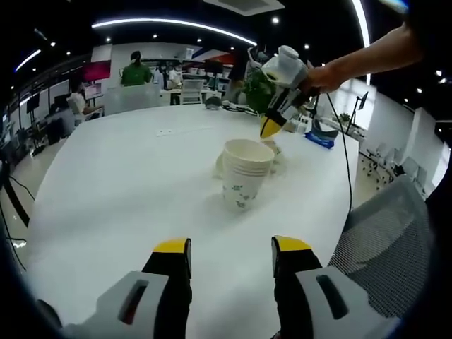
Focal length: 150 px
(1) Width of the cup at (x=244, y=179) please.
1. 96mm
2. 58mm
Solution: 2
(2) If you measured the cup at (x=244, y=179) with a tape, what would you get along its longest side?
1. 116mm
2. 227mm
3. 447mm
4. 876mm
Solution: 1
